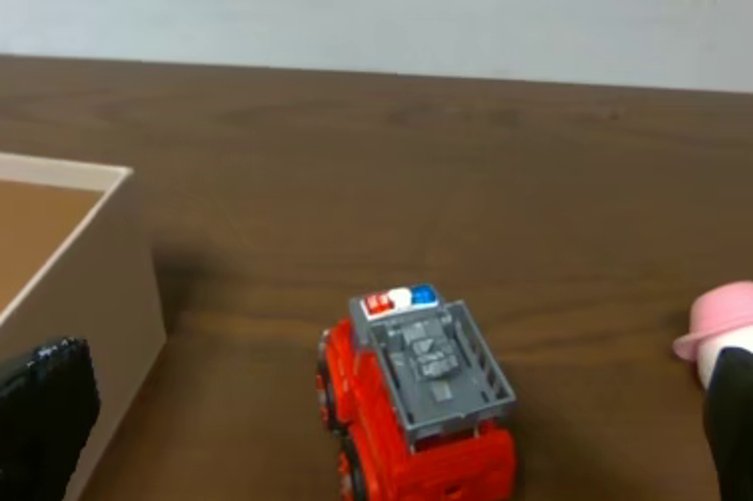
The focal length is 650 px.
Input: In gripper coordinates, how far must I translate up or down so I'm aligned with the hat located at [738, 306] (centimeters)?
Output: 11.6 down
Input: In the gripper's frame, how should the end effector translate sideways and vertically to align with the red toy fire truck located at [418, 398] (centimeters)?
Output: 0.9 right; 9.9 down
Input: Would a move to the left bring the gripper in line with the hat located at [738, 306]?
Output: No.
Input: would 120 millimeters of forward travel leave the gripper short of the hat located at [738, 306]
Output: Yes.
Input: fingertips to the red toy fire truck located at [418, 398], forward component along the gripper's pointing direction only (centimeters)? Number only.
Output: 9.9
